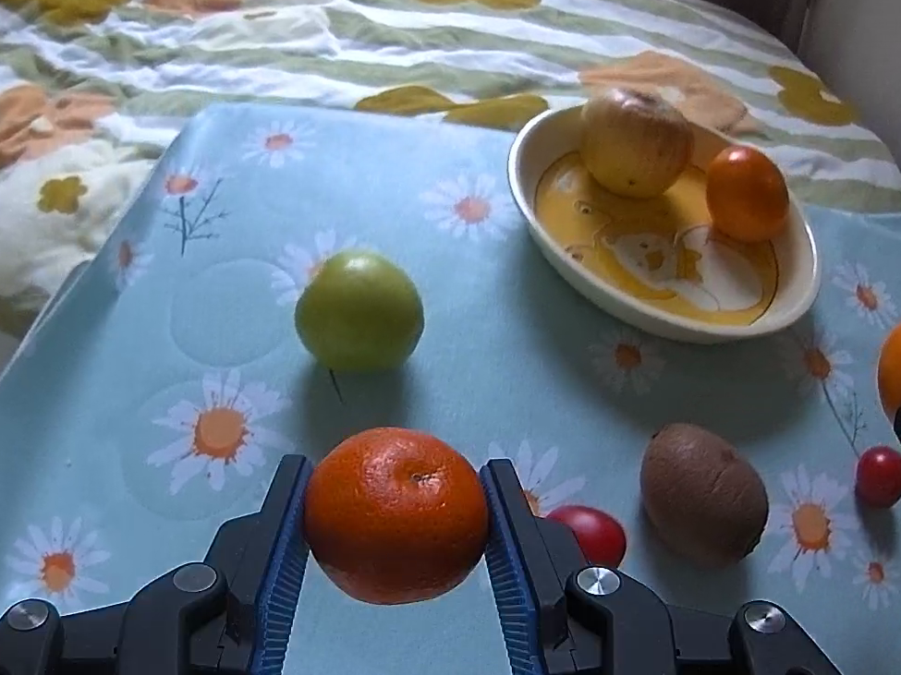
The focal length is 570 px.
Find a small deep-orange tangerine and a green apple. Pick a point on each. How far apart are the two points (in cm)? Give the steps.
Small deep-orange tangerine: pixel (396, 529), depth: about 9.5 cm
Green apple: pixel (359, 308), depth: about 23.3 cm
Difference in the image plane: about 4.6 cm
Depth difference = 23.3 - 9.5 = 13.8 cm
Total distance = sqrt(difference in the image plane^2 + depth difference^2) = sqrt(4.6^2 + 13.8^2) = 14.5 cm
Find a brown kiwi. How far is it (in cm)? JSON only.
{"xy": [704, 491], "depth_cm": 19.2}
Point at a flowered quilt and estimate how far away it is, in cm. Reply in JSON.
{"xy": [216, 31], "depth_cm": 88.9}
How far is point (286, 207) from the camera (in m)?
0.34
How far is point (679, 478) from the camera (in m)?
0.20
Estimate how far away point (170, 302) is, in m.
0.29
